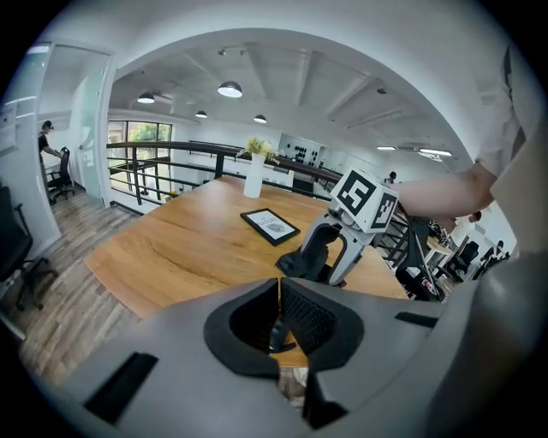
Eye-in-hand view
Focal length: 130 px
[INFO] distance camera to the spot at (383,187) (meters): 0.14
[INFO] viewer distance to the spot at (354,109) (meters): 3.66
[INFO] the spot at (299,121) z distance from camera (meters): 5.59
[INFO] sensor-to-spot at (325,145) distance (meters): 6.09
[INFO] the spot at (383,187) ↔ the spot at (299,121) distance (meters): 7.30
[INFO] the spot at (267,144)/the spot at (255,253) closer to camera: spot at (255,253)
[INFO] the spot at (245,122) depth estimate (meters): 5.84
